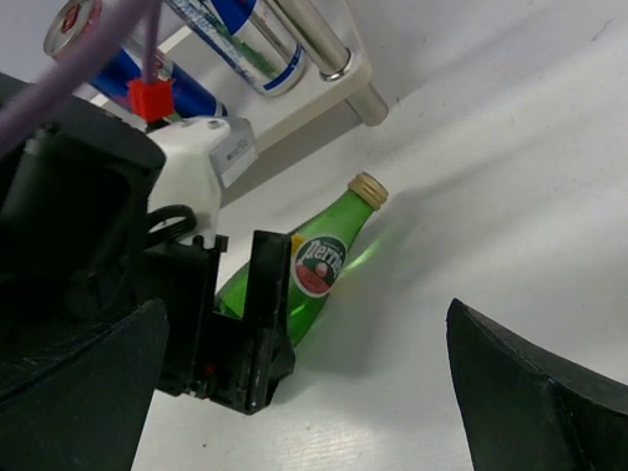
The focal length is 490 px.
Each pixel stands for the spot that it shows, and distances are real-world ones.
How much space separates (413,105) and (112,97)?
229 millimetres

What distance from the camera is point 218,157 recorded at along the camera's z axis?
0.850ft

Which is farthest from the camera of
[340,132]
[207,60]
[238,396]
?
[207,60]

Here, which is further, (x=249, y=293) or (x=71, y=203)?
(x=249, y=293)

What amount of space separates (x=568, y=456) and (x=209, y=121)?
0.235 meters

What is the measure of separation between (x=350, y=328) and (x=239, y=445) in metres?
0.125

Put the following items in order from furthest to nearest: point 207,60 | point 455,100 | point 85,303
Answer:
point 207,60 > point 455,100 > point 85,303

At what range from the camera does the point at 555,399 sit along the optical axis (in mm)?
77

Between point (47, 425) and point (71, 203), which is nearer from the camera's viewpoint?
point (47, 425)

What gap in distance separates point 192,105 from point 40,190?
0.796 feet

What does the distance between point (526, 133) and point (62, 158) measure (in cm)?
29.0

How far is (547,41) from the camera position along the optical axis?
0.354 metres

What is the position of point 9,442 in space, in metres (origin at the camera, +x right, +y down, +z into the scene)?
(-0.048, 0.033, 0.077)

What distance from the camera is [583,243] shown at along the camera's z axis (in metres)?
0.288

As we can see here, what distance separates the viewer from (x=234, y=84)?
0.434m

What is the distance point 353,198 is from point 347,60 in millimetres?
101

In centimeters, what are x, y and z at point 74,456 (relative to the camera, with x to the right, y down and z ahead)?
(-4.8, 4.4, 9.6)

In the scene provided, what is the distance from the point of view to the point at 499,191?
33.0 centimetres

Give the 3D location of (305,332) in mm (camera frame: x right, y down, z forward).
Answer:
(-6, 73, 366)

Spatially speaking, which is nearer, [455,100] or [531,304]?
[531,304]

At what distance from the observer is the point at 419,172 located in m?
0.371

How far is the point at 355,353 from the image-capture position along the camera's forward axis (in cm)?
34.2

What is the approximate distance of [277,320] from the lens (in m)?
0.269
